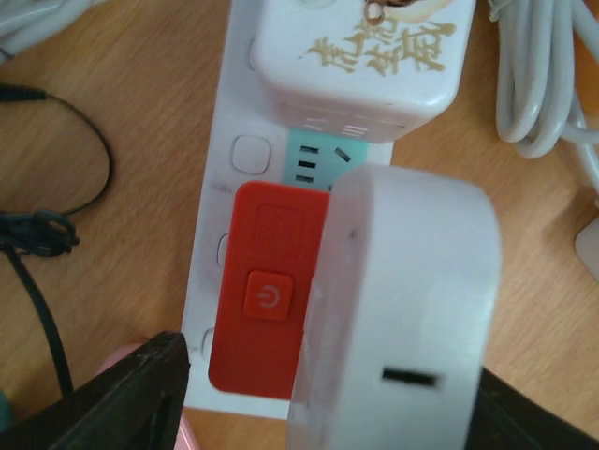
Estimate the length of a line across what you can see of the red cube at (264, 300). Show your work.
Real size ≈ 5.7 cm
Edge pixels: (249, 393), (284, 185)
Apparent size = sqrt((284 - 249)^2 + (393 - 185)^2) = 211 px
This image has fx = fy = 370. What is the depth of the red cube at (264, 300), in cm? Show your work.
Distance from the camera = focal length * real size / apparent size = 370 * 5.7 / 211 = 10.0 cm
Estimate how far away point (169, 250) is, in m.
0.18
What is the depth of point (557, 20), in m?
0.15
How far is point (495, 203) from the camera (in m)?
0.19
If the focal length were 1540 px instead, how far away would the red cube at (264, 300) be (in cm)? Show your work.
Distance from the camera = focal length * real size / apparent size = 1540 * 5.7 / 211 = 41.6 cm
